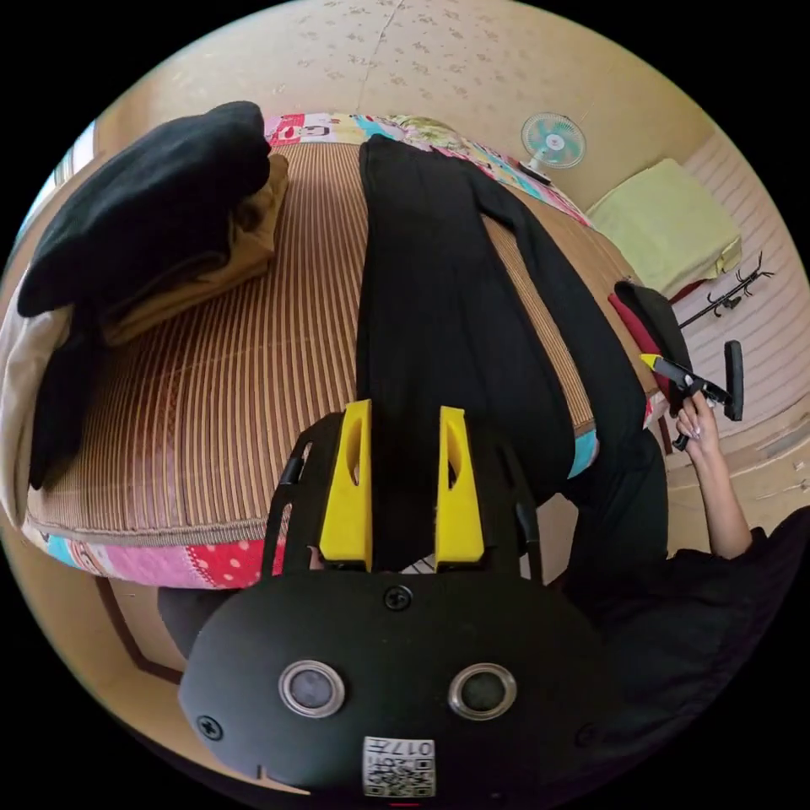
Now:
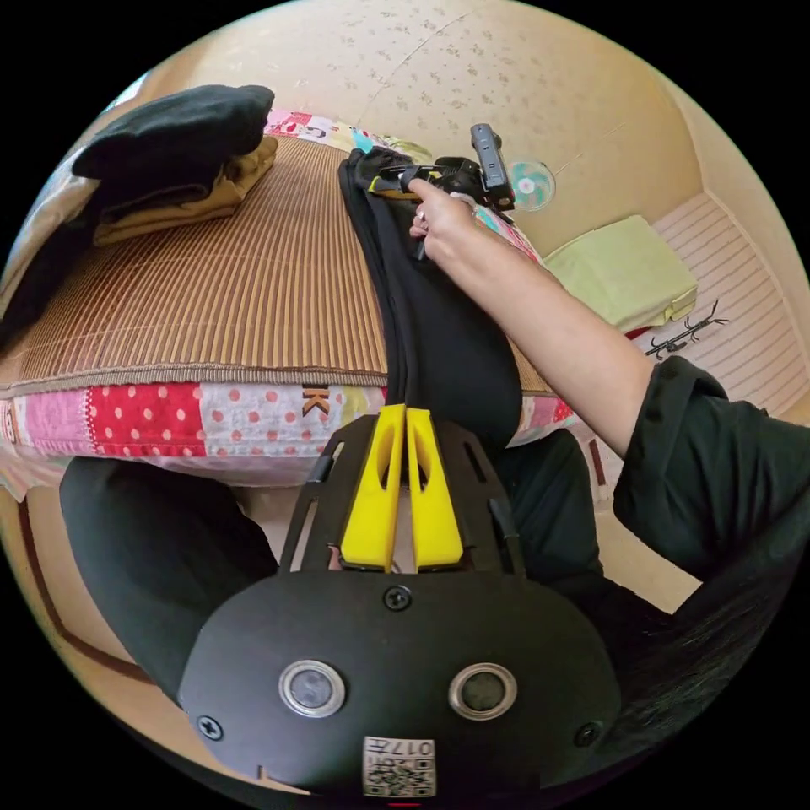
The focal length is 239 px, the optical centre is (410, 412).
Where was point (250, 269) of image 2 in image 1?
[321, 356]
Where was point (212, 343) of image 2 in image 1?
hidden
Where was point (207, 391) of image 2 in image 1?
hidden
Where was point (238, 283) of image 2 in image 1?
[316, 384]
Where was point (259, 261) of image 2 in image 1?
[328, 341]
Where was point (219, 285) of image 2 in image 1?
[294, 392]
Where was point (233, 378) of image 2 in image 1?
hidden
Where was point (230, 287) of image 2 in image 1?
[308, 392]
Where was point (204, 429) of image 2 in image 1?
hidden
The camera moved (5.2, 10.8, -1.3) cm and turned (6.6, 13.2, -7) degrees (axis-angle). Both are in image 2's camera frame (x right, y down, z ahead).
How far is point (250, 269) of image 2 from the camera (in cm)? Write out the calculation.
In image 1: (321, 356)
Lens distortion: too large to triangulate
Depth by eye ≈ 18.5 cm
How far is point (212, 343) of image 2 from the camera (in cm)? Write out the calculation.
In image 1: hidden, so can't triangulate
Depth by eye ≈ 14.6 cm
